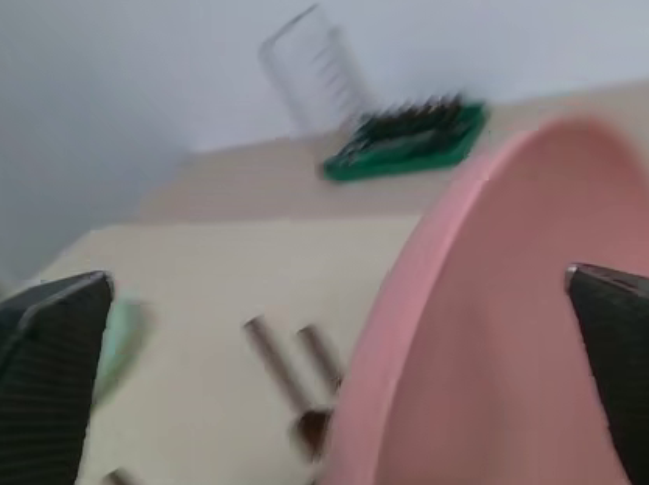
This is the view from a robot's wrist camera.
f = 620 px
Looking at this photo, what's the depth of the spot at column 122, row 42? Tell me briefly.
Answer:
I'd estimate 84.9 cm.
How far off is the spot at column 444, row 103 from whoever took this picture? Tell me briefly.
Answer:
The spot at column 444, row 103 sits about 66.4 cm away.
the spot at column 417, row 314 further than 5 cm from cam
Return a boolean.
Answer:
true
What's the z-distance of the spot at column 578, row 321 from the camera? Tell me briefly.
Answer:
Approximately 10.1 cm.
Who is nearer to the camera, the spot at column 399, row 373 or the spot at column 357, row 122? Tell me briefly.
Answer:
Looks like the spot at column 399, row 373.
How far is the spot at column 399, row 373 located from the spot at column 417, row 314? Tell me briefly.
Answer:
Around 1.0 cm, point to point.
